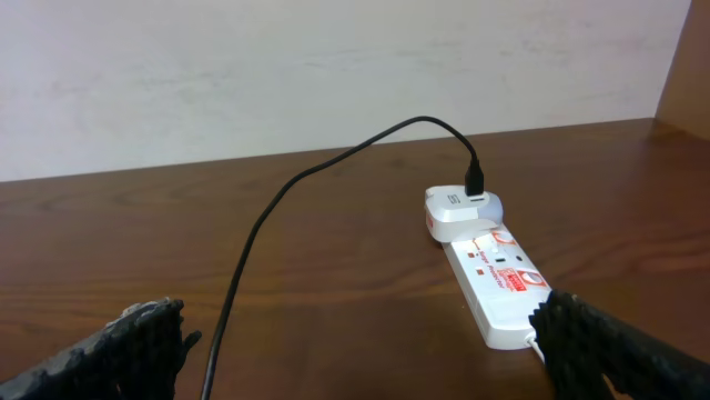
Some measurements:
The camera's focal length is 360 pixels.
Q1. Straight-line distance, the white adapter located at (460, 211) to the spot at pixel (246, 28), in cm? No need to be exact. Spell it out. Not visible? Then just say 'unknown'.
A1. Forty-two centimetres

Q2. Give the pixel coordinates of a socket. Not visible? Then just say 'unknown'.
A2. (501, 279)

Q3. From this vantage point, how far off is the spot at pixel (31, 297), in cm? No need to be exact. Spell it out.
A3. Thirty-seven centimetres

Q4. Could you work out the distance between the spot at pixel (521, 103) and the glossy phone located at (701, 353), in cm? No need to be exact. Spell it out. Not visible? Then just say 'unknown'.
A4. unknown

